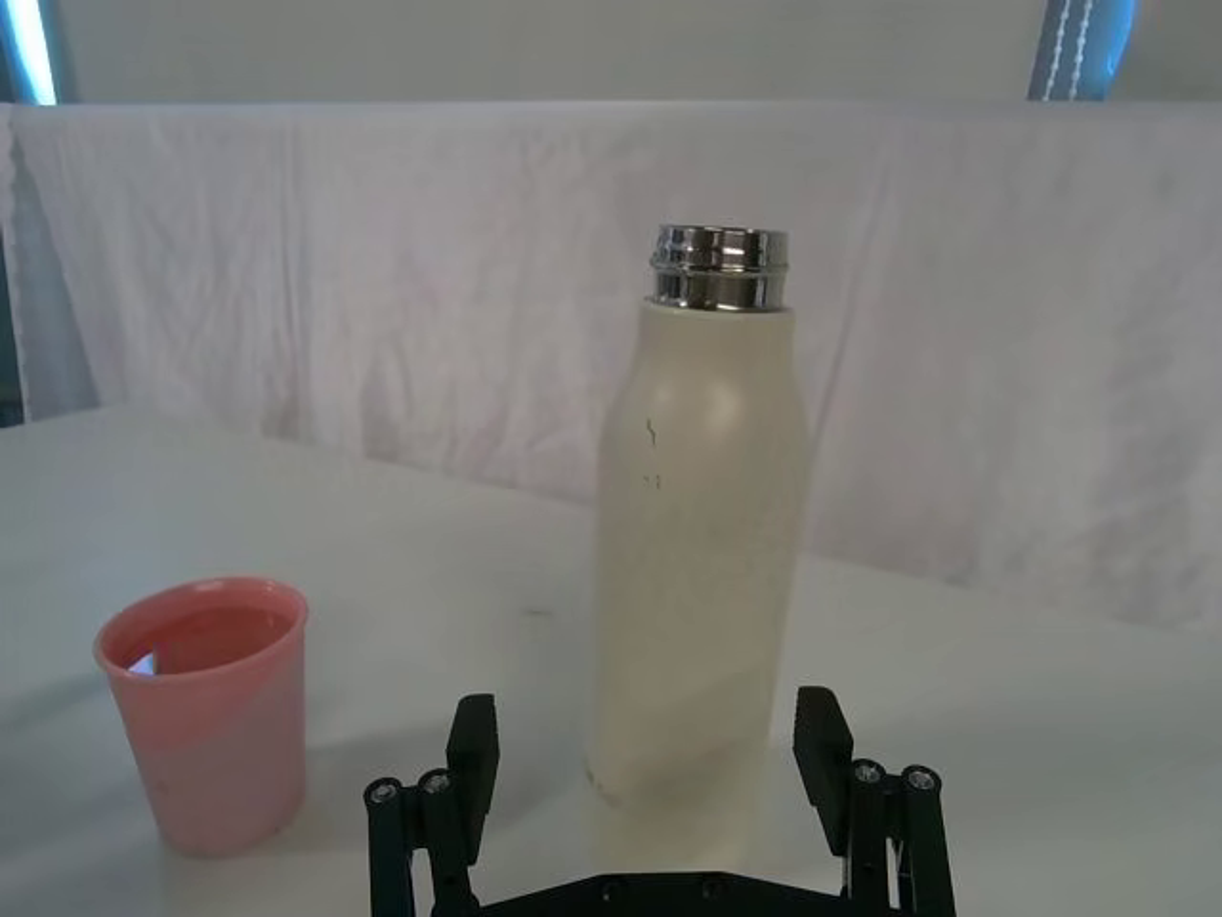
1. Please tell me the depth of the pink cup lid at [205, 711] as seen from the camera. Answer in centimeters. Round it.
24 cm
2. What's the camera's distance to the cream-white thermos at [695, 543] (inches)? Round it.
9 in
